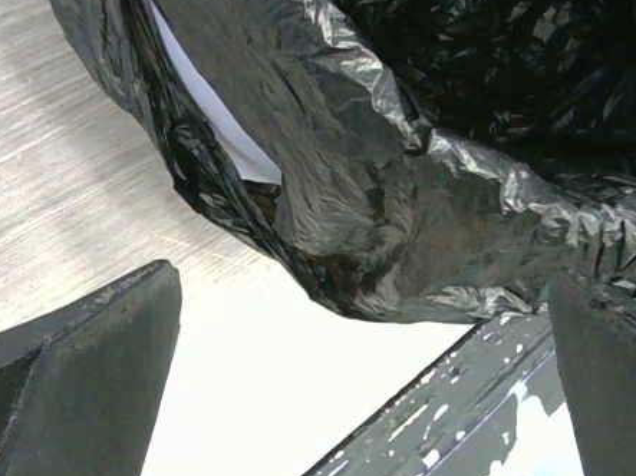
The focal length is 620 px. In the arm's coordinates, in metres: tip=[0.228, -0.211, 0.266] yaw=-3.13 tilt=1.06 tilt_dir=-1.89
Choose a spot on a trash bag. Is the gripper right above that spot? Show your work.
Trash bag: at (434, 59)
Going straight down, the gripper lands at: (155, 268)
Error right in the picture ≈ 0.118 m
Error up in the picture ≈ 0.112 m
Picture right, in the arm's axes = (cos(yaw), sin(yaw)) = (cos(-3.13), sin(-3.13)) = (-1.000, -0.012)
Picture up, in the arm's axes = (-sin(yaw), cos(yaw)) = (0.012, -1.000)
Move = error right × picture right + error up × picture up = 0.118 × (-1.000, -0.012) + 0.112 × (0.012, -1.000) = (-0.117, -0.113) m
Goal = tip + move = (0.228, -0.211) + (-0.117, -0.113) = (0.111, -0.324) m
Length of the move = √((-0.117)² + (-0.113)²) = 0.163 m
Lined up (within 0.02 m)? 0.163 ≥ 0.02, so no
